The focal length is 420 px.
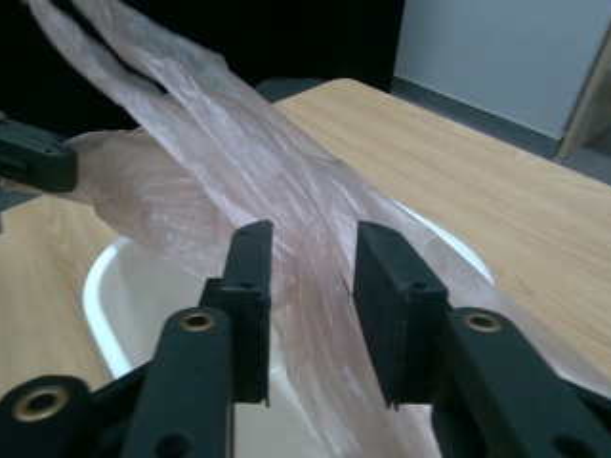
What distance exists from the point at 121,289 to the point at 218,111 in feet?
0.269

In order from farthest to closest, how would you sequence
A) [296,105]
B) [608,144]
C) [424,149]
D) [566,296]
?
[608,144]
[296,105]
[424,149]
[566,296]

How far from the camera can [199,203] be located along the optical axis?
0.554 ft

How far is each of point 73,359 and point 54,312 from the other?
5.7cm

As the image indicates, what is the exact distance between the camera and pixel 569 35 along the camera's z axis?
1.297 metres

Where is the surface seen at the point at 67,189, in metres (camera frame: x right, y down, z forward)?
(-0.120, -0.020, 0.201)

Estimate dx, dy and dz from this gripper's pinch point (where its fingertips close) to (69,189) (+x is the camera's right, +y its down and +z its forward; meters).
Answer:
(-0.121, -0.026, 0.090)

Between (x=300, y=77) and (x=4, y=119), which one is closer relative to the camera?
(x=4, y=119)

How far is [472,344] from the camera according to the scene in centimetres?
6.3

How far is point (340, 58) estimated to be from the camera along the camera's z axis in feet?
4.943

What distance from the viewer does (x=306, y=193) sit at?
0.453 ft

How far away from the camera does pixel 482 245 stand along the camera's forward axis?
1.248 feet

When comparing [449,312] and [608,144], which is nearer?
[449,312]

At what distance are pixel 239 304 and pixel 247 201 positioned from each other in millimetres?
78

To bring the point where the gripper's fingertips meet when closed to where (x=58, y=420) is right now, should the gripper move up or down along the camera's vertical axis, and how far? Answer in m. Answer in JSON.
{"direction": "down", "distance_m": 0.018}

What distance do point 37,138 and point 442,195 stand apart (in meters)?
0.361

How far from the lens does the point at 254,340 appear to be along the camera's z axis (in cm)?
7.2

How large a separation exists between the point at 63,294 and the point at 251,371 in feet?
1.119

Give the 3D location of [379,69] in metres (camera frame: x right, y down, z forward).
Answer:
(0.283, -0.620, 1.630)

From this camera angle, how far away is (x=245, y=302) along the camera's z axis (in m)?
0.071

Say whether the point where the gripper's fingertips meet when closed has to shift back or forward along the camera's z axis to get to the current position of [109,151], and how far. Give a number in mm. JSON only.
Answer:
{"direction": "forward", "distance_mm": 79}

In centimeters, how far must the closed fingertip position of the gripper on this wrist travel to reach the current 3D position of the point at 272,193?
3.6

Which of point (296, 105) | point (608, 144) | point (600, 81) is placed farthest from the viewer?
point (608, 144)

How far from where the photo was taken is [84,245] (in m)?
0.393

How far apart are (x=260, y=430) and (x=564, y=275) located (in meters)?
0.272

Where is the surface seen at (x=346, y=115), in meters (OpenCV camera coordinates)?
(0.055, -0.154, 0.566)

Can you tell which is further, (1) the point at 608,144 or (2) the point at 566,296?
(1) the point at 608,144
